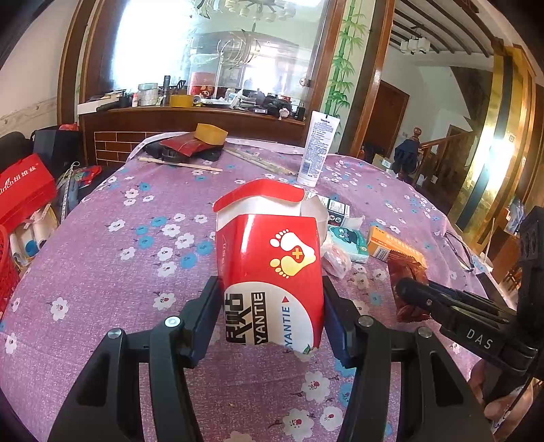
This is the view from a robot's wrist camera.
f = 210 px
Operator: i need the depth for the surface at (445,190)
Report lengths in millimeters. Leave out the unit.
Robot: 2213
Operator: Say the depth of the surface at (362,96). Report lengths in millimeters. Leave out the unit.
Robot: 794
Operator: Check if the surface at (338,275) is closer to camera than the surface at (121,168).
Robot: yes
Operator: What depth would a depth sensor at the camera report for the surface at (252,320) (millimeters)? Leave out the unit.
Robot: 89
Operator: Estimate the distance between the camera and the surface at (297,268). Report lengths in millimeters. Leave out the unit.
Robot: 99
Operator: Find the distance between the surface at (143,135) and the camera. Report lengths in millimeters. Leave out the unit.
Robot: 747
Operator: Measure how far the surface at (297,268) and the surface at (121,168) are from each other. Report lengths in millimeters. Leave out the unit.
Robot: 425
